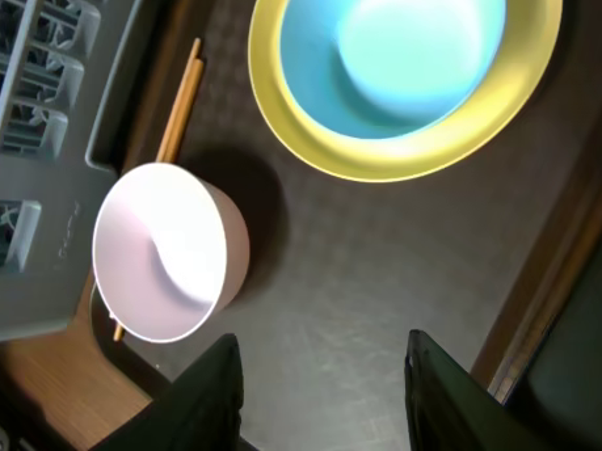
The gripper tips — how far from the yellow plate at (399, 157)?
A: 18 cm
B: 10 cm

A

